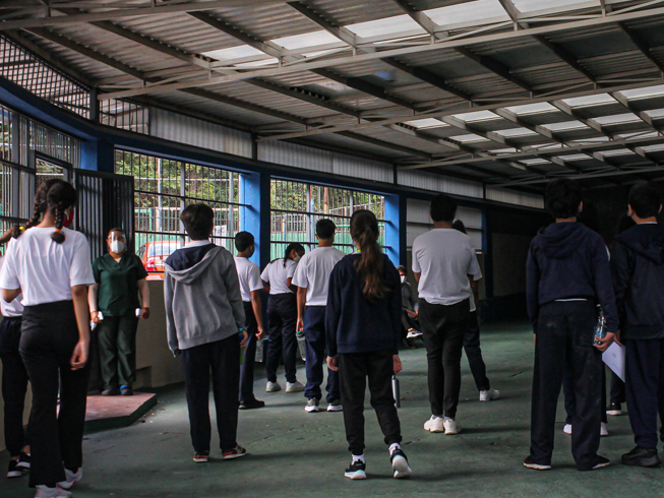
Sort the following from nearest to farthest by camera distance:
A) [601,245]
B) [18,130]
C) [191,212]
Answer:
[601,245] → [191,212] → [18,130]

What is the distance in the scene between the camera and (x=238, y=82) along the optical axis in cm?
1071

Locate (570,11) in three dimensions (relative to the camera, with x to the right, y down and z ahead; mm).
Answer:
(2437, -2429, 8022)

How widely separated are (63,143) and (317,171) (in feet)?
19.6

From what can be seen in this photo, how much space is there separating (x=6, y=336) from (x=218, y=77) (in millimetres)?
5361

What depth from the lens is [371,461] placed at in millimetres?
5257

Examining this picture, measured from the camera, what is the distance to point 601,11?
7929 millimetres

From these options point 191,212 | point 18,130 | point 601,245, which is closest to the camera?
point 601,245

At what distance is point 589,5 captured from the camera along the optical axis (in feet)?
25.9

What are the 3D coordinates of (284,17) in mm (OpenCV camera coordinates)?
(-463, -2306, 8172)

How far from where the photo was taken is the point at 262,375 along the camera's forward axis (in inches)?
426

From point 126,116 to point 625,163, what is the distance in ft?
40.7

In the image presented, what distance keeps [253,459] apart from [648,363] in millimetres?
2631

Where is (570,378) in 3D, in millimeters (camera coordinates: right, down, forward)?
(1414, 770, 4702)

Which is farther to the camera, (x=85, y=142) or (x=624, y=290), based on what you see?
(x=85, y=142)

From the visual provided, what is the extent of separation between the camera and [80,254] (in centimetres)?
477

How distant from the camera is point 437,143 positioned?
15218 millimetres

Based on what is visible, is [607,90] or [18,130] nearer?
[18,130]

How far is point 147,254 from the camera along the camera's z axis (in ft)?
38.3

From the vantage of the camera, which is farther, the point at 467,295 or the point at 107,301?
the point at 107,301

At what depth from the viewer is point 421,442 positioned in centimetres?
576

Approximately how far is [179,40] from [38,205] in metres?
4.57

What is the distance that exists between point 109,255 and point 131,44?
7.40 ft
